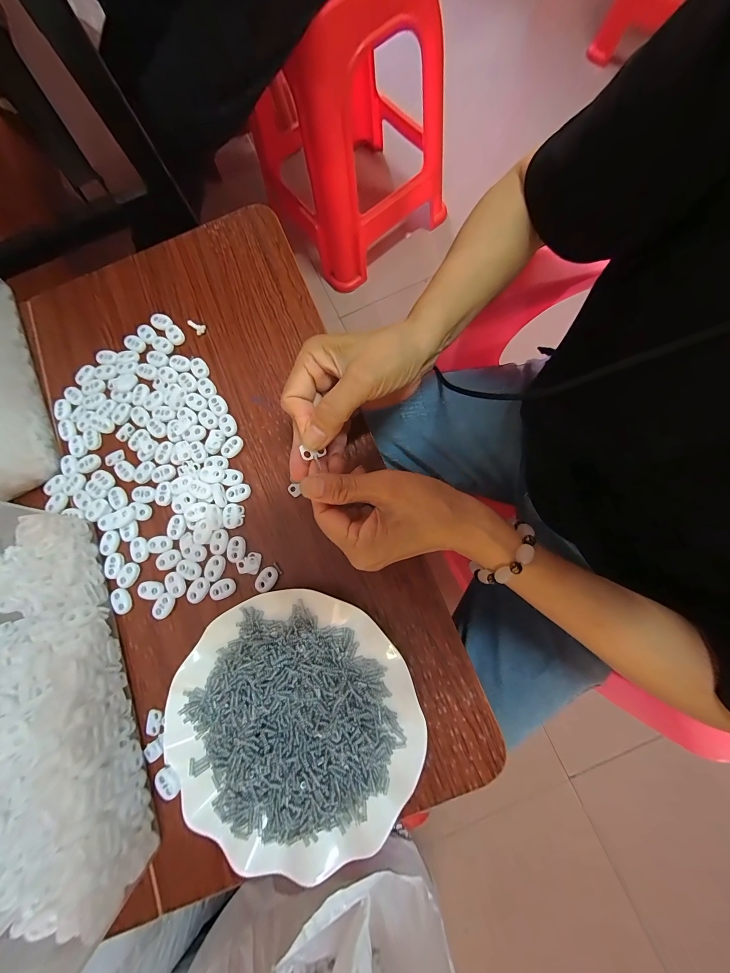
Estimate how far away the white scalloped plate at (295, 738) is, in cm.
25.4
